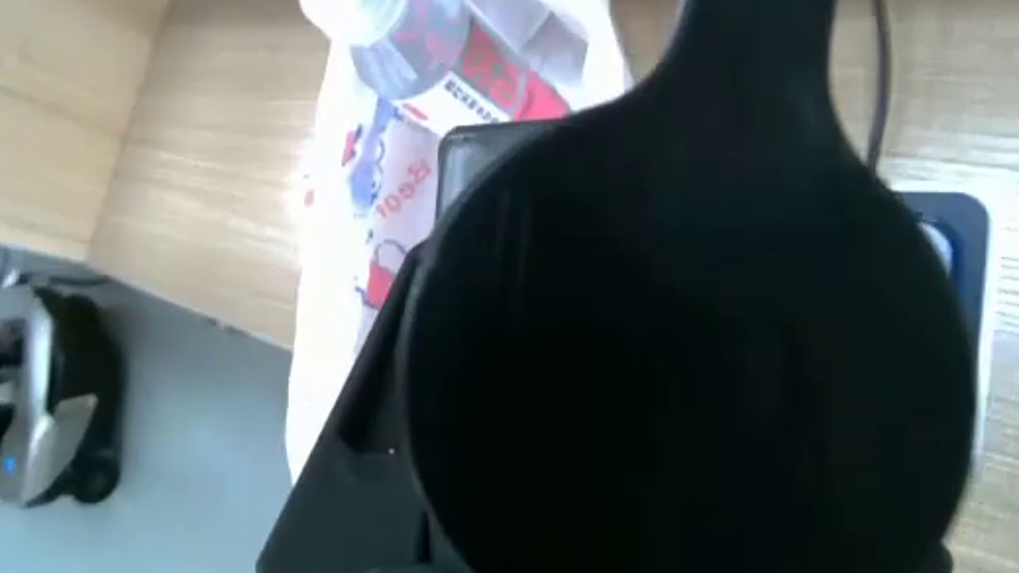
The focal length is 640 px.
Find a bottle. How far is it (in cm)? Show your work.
Location: (434, 63)
Edge pixels: (377, 92), (468, 6)
Size in pixels = sqrt((468 - 377)^2 + (92 - 6)^2) = 125 px
Physical size: about 5.2 cm
Depth = focal length * physical size / size in pixels = 640 * 5.2 / 125 = 26.6 cm
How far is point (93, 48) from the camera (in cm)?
64.7
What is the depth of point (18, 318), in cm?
171.9
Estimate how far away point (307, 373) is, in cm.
28.2
